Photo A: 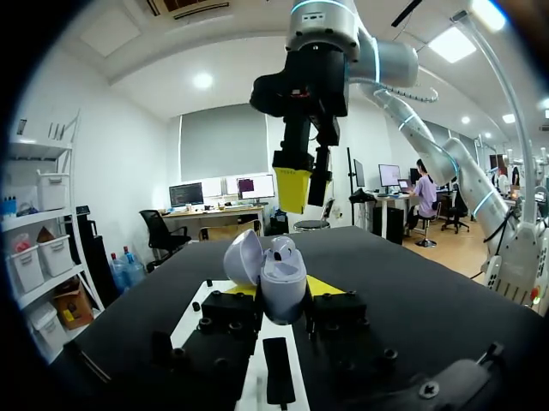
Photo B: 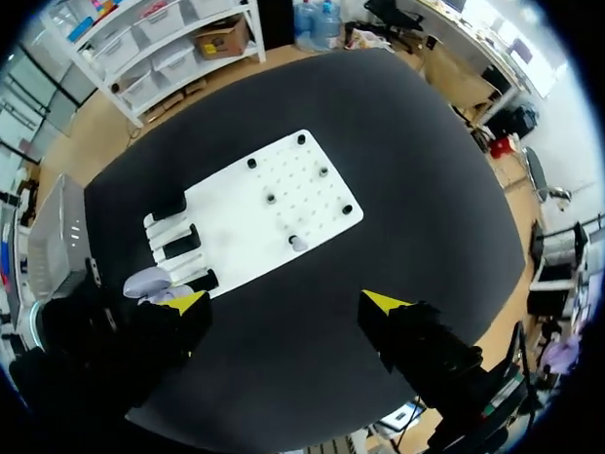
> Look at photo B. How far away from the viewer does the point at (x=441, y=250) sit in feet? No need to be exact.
1 ft, roughly.
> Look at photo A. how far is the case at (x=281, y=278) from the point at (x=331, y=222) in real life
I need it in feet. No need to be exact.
About 10 ft, straight-line.
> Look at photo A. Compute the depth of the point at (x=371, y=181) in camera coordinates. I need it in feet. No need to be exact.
About 9 ft from the camera.
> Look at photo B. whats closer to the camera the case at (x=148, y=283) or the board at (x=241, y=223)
It's the case.
